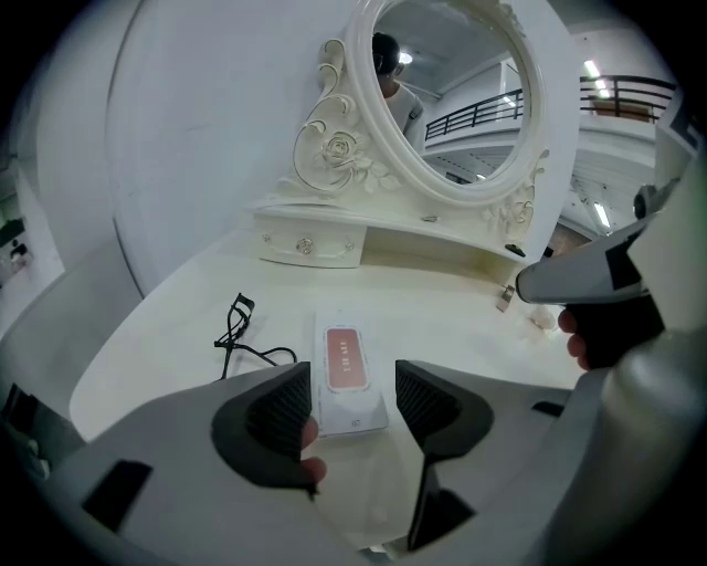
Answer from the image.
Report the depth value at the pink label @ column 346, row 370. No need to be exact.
Somewhere near 12 centimetres.

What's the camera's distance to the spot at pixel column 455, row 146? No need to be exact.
Its depth is about 338 centimetres.

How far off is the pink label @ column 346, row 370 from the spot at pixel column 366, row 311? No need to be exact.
I get 9 centimetres.

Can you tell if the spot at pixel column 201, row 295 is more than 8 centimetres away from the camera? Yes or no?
Yes

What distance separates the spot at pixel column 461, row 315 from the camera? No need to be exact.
22 centimetres from the camera.

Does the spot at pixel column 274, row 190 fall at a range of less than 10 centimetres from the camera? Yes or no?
No

